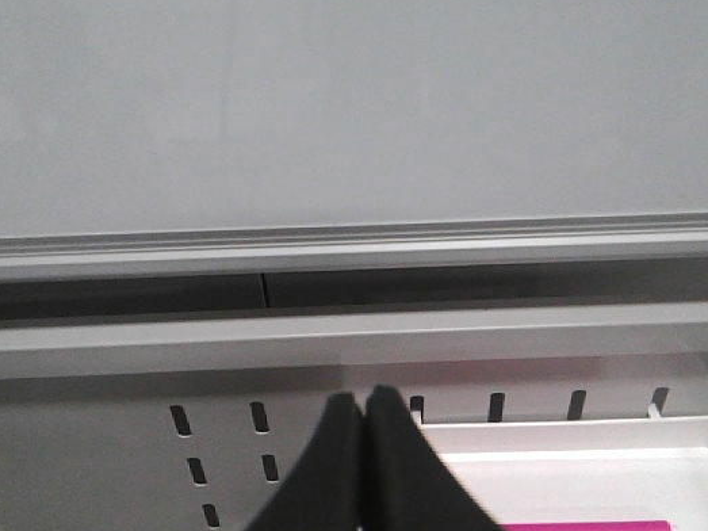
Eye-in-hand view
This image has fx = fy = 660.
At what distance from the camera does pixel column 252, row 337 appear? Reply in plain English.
Roughly 30.4 centimetres.

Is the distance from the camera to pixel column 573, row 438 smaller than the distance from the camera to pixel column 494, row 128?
No

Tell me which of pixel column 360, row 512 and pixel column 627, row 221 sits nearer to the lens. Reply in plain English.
The closer one is pixel column 360, row 512.

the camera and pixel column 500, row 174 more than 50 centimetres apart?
No

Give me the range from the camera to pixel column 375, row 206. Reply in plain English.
Approximately 27.6 centimetres.

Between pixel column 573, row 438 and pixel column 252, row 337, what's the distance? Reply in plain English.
roughly 16.9 centimetres

